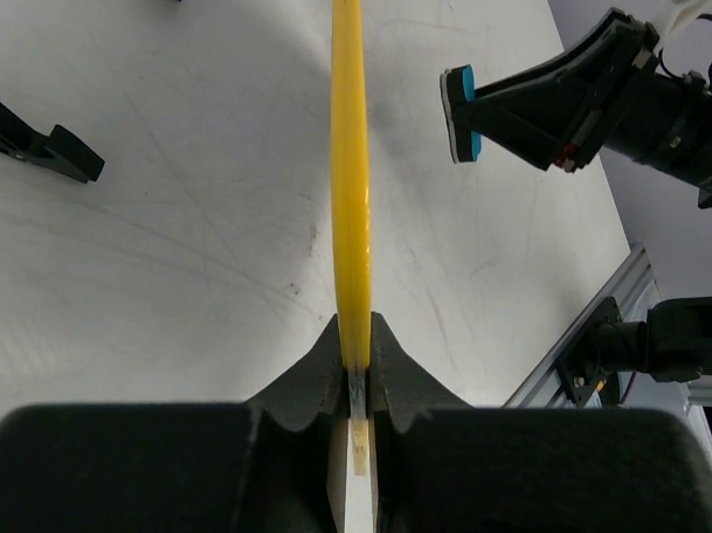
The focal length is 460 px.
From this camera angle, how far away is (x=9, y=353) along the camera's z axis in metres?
0.22

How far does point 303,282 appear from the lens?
0.34 meters

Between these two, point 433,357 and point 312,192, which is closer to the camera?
point 312,192

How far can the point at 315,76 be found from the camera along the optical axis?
37.6 cm

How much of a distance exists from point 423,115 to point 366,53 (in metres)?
0.08

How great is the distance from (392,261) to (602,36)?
21.9cm

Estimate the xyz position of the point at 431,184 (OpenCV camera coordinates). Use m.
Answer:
(0.075, -0.081, 0.451)

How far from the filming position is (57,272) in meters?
0.24

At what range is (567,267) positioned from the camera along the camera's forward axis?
0.61 metres

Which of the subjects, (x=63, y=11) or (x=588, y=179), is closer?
(x=63, y=11)

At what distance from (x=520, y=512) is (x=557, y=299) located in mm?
599

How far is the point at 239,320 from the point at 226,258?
4.1 centimetres

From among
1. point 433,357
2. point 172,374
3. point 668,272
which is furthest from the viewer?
point 668,272

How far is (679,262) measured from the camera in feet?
2.54

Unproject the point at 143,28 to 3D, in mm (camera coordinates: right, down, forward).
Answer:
(-134, -150, 290)

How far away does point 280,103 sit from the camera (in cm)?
34.9

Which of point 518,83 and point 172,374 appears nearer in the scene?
point 172,374

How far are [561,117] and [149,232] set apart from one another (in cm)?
28.1

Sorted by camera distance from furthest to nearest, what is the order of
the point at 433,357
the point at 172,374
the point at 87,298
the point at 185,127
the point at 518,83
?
the point at 433,357 > the point at 518,83 > the point at 185,127 > the point at 172,374 > the point at 87,298

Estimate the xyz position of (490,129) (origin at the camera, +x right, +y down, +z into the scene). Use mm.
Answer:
(100, -102, 339)

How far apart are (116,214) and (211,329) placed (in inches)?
3.41

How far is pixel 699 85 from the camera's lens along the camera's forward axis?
29.2 cm

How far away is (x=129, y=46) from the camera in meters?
0.28
